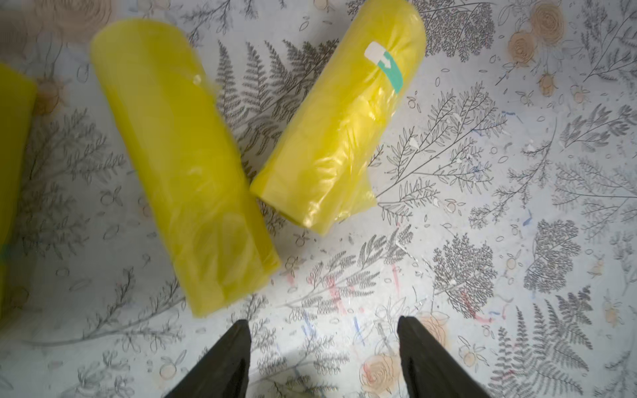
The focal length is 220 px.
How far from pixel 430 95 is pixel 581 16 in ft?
0.601

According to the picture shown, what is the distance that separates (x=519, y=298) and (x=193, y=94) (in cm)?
27.5

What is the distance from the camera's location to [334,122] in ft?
0.376

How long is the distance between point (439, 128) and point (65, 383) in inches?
11.42

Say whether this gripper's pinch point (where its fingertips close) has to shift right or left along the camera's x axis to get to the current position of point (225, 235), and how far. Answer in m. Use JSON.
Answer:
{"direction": "left", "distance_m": 0.046}

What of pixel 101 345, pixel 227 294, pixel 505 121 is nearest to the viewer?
pixel 227 294

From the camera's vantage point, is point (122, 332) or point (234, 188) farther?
point (122, 332)

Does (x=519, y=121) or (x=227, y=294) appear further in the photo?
(x=519, y=121)

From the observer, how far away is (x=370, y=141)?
0.122 metres

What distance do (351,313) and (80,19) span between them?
247 mm

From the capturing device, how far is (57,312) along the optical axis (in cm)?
12.9

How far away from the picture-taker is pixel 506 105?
0.633ft

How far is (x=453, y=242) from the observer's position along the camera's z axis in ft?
0.589

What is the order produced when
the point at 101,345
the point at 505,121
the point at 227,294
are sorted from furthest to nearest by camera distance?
the point at 505,121 → the point at 101,345 → the point at 227,294

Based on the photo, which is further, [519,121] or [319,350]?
[519,121]

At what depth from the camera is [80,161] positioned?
0.133 metres

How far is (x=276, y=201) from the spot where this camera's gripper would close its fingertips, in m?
0.056

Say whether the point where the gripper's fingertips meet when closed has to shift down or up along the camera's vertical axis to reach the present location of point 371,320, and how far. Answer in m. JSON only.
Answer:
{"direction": "down", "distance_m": 0.032}

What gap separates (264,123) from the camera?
0.154 metres

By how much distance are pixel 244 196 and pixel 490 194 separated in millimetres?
194

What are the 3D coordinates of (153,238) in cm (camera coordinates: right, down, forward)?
(-10.5, 2.2, 14.0)

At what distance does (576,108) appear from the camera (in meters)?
0.208

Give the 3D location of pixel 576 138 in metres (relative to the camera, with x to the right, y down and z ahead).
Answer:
(0.235, -0.054, 0.207)

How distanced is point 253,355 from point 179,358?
4.5 centimetres

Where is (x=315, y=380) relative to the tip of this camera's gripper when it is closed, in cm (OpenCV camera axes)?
(-0.5, 6.7, 6.0)

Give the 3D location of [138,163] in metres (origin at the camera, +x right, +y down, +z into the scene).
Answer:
(-0.089, -0.017, 0.108)

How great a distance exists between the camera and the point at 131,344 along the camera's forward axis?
13.6 cm
